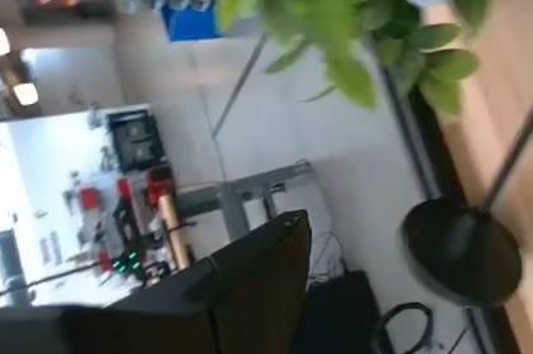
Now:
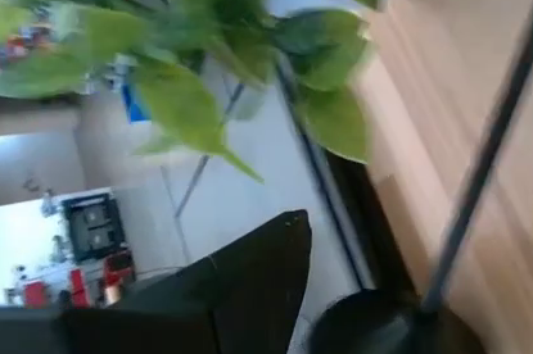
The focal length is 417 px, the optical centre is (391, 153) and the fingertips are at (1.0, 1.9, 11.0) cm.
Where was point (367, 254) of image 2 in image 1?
[436, 173]
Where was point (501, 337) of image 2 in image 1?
[529, 241]
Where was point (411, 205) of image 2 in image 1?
[471, 145]
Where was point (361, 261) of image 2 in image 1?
[431, 177]
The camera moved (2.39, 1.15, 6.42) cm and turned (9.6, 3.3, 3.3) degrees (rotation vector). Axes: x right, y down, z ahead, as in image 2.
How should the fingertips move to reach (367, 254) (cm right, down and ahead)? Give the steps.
In image 1: (436, 173)
Lens distortion: small
With the camera's turn undone = (436, 173) rotated by (-9.6, -3.3, -3.3) degrees = (416, 242)
Parallax in x = 416 - 367 = 49 px
Pixels from centre = 416 - 391 = 25 px
Depth = (focal length × move right - pixels from centre × move ahead) / parallax = (417 × 2.39 - 25 × 6.42) / 49 = (996.63 - 160.5) / 49 = 836.13 / 49 = 17.1 cm
Right of the camera = (x - centre x) × depth / focal length = (367 - 391) × 17.1 / 417 = -1.0 cm
Down from the camera = (y - centre y) × depth / focal length = (254 - 153) × 17.1 / 417 = 4.1 cm
From the fingertips = (right, down, depth) - fingertips = (-1.0, 4.1, 17.1) - (1.0, 1.9, 11.0) = (-2.0, 2.2, 6.1) cm
Would the fingertips close on that exact spot? no
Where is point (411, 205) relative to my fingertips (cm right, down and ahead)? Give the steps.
In image 1: (471, 145)
Lens distortion: small
With the camera's turn undone = (471, 145) rotated by (-9.6, -3.3, -3.3) degrees = (448, 211)
Parallax in x = 448 - 411 = 37 px
Pixels from centre = 448 - 391 = 57 px
Depth = (focal length × move right - pixels from centre × move ahead) / parallax = (417 × 2.39 - 57 × 6.42) / 37 = (996.63 - 365.94) / 37 = 630.69 / 37 = 17.0 cm
Right of the camera = (x - centre x) × depth / focal length = (411 - 391) × 17.0 / 417 = 0.8 cm
Down from the camera = (y - centre y) × depth / focal length = (205 - 153) × 17.0 / 417 = 2.1 cm
From the fingertips = (right, down, depth) - fingertips = (0.8, 2.1, 17.0) - (1.0, 1.9, 11.0) = (-0.2, 0.2, 6.0) cm
Would the fingertips close on that exact spot? no
